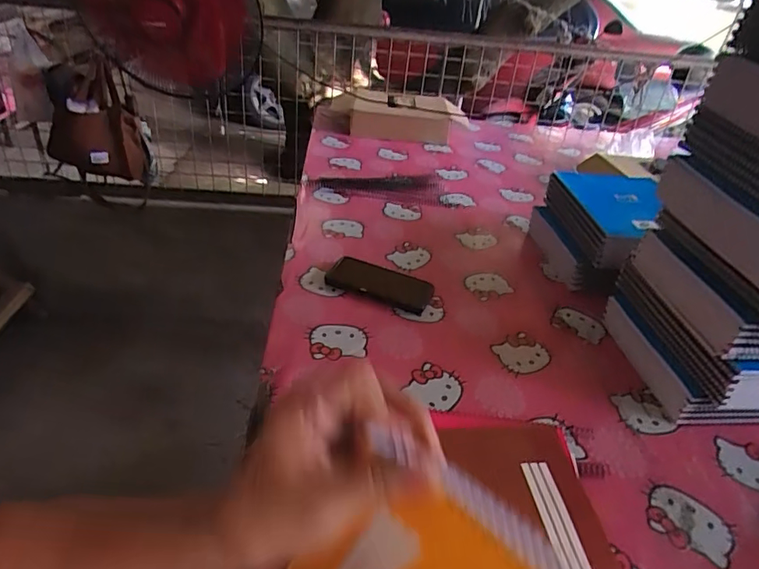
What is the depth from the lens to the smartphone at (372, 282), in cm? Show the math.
Edges: (330, 268), (430, 301)
Physical size across the line of sight ≈ 16.9 cm
Size in pixels = √((430 − 330)² + (301 − 268)²) = 105 px
Focal length ≈ 520 px
Depth = focal length × physical size / size in pixels = 520 × 16.9 / 105 = 83.7 cm
